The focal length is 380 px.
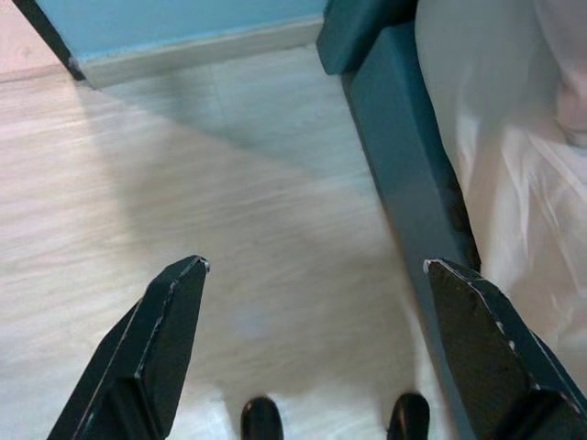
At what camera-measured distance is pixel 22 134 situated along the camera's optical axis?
0.669 m

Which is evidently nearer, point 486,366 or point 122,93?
point 486,366

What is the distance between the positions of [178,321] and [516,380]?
0.233 feet

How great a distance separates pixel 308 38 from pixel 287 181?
0.302 metres

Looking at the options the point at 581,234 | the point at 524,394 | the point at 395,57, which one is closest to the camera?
the point at 524,394

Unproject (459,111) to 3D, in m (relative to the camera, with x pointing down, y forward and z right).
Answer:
(-0.130, 0.451, 0.203)

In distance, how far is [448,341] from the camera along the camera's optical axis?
0.317 ft

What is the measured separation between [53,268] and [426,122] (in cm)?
64.8

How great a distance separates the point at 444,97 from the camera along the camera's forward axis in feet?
1.579

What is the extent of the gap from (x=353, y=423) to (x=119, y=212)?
552mm

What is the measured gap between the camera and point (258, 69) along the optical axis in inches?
30.83

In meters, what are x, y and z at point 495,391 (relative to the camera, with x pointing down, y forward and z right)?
(0.036, 0.075, 0.041)

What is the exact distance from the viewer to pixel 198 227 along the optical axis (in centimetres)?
68.5

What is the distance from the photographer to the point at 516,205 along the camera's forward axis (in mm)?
391

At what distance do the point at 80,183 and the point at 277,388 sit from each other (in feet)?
1.647

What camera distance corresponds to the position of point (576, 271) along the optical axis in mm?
347

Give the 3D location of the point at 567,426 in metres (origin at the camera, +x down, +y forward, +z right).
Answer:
(0.038, 0.066, 0.049)

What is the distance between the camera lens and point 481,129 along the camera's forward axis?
417mm

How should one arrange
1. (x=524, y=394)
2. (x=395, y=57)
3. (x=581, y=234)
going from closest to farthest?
(x=524, y=394)
(x=581, y=234)
(x=395, y=57)

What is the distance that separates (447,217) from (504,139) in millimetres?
172

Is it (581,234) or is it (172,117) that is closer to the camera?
(581,234)

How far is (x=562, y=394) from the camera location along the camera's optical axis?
6.4 cm

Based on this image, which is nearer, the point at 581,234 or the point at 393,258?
the point at 581,234
